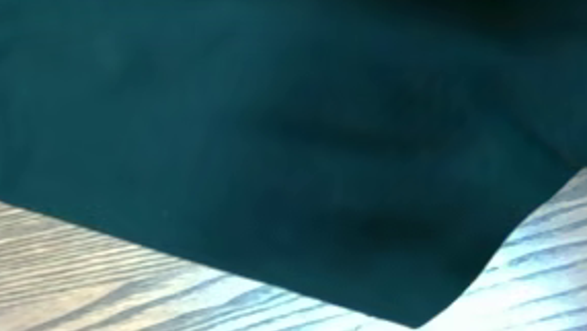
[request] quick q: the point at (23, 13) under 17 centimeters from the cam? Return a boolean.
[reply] False
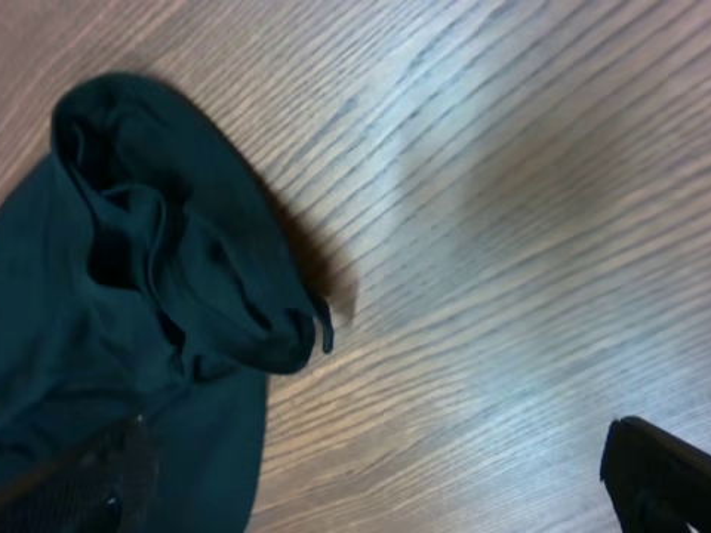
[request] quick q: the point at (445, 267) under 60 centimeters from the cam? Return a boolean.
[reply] True
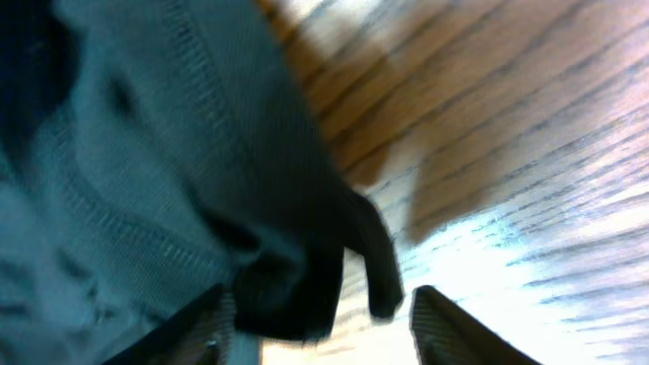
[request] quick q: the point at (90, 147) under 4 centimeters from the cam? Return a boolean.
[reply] False
